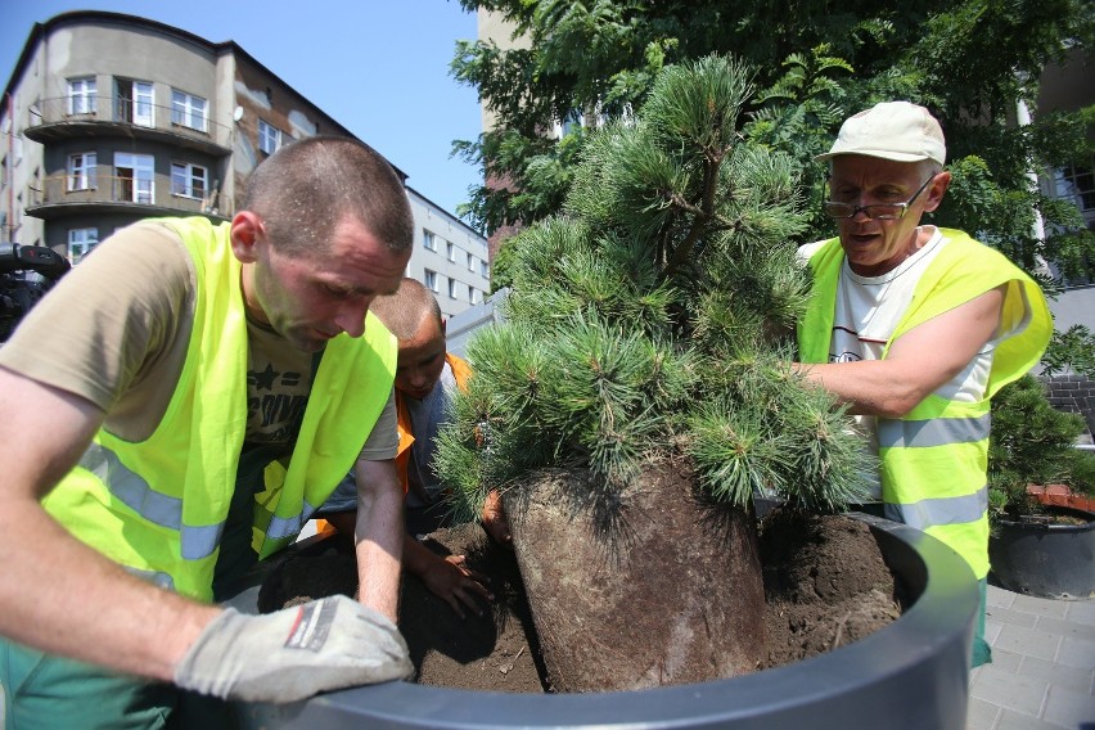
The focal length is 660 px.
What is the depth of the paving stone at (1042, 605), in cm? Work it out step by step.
Edge pixels: (1007, 606), (1066, 615)
Physical size ≈ 34.3 cm
Size in the image = √((1066 - 1007)² + (615 - 606)²) = 60 px
Depth = focal length · physical size / size in the image = 660 · 34.3 / 60 = 377.3 cm
